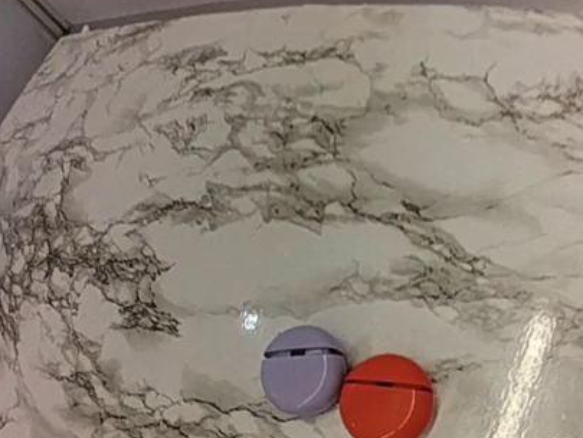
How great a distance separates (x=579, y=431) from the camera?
0.647 ft

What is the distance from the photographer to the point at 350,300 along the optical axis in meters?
0.289

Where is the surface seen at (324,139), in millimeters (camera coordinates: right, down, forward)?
(24, -58, 358)

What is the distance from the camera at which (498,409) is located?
0.221 metres

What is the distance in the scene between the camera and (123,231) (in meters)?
0.413

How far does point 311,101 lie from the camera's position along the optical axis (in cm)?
38.4

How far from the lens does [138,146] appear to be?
0.462 metres

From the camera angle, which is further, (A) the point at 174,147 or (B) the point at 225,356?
(A) the point at 174,147

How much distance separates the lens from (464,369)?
24.0cm

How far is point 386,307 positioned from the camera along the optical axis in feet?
0.908

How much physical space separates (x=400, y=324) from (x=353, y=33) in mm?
257

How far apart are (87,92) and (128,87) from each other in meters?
0.087

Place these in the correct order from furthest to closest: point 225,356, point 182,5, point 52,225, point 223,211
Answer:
point 182,5 → point 52,225 → point 223,211 → point 225,356

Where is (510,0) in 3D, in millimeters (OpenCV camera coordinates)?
(174, -178, 348)

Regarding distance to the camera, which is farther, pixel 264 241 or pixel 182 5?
pixel 182 5

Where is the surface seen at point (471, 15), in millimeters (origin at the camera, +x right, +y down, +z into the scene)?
(142, -164, 356)

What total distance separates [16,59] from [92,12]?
163 millimetres

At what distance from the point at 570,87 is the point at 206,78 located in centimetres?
32.4

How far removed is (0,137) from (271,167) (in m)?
0.521

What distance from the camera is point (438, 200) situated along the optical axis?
0.294 metres

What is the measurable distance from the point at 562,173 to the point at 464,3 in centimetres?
18.4

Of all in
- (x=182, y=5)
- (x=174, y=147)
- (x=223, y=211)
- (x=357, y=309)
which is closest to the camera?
(x=357, y=309)

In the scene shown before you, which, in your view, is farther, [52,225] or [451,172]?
[52,225]
